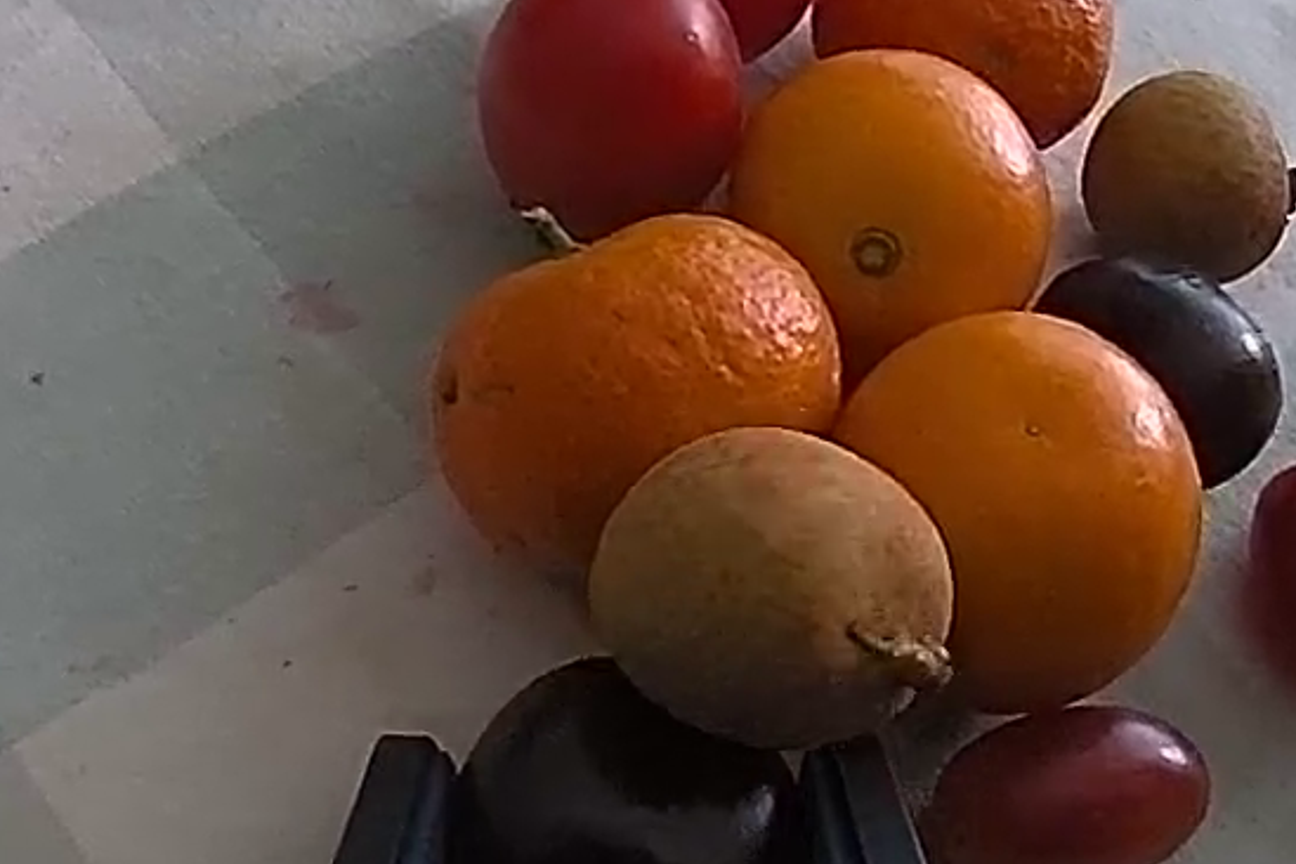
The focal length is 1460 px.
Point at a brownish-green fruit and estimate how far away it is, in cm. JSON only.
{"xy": [766, 588], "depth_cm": 10.4}
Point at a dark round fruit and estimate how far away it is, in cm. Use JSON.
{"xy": [610, 834], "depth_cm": 11.0}
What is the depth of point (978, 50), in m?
0.17
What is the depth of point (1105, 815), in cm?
12.7
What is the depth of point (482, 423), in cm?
12.9
